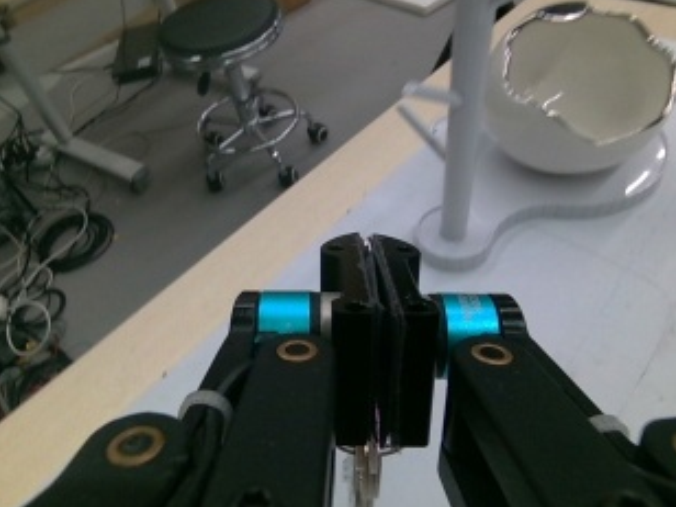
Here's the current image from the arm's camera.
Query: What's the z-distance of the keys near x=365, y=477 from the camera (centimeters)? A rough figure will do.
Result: Approx. 9 centimeters.
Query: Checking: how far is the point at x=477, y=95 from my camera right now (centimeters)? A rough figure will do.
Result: Approx. 27 centimeters.
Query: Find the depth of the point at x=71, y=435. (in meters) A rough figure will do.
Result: Approx. 0.32 meters.
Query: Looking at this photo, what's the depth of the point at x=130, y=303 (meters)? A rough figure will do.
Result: Approx. 1.21 meters.
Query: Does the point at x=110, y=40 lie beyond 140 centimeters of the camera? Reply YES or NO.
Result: YES.
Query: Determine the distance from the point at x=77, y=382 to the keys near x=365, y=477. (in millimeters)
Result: Approx. 342 millimeters.
